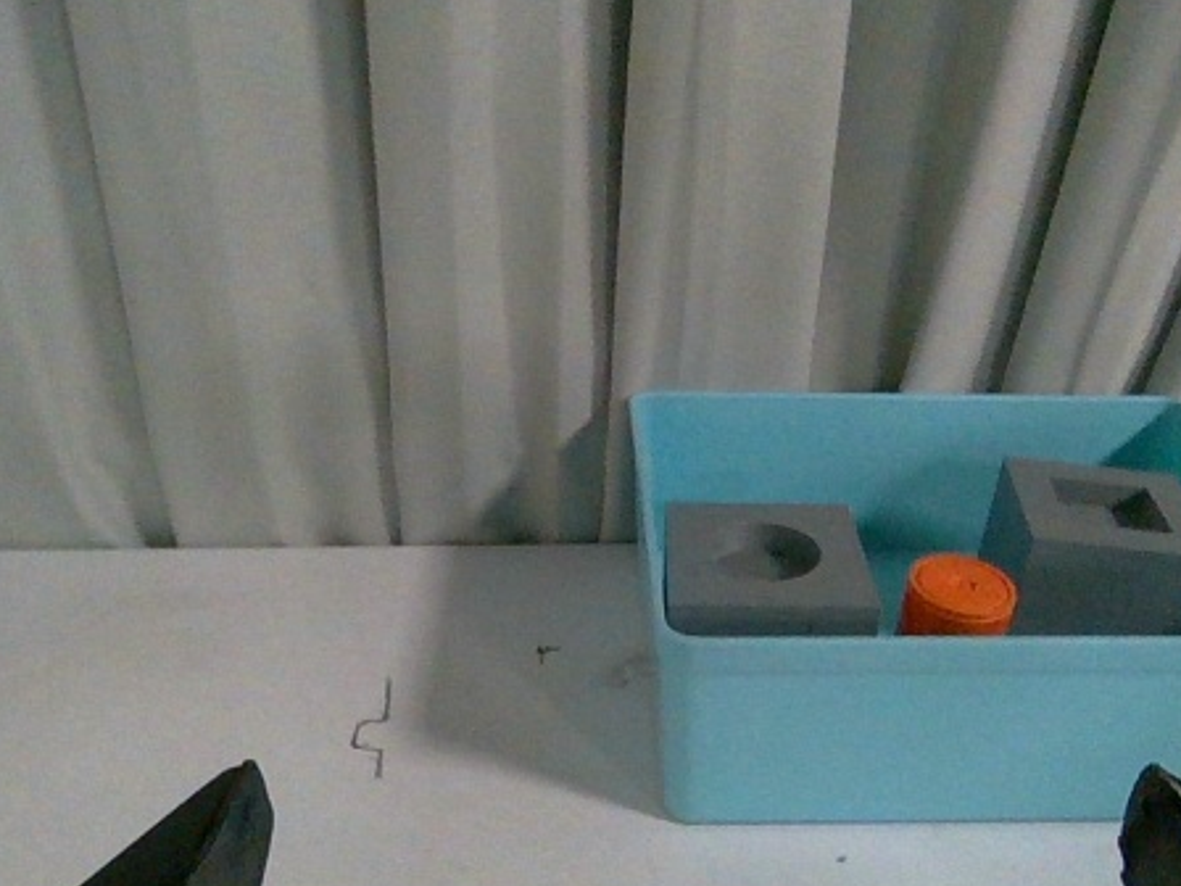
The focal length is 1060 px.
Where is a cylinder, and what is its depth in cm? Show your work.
Position in the image: (963, 594)
Edge pixels: (905, 593), (1018, 593)
Size in the image = 1018 - 905 = 113 px
Real size ≈ 4.9 cm
Depth = focal length * real size / size in the image = 1060 * 4.9 / 113 = 46.0 cm
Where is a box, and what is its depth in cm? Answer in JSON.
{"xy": [1003, 713], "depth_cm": 41.0}
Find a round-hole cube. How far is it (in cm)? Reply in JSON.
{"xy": [771, 570], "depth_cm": 47.6}
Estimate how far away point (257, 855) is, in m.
0.099
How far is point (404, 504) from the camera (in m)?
0.626
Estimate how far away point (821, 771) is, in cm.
42.7
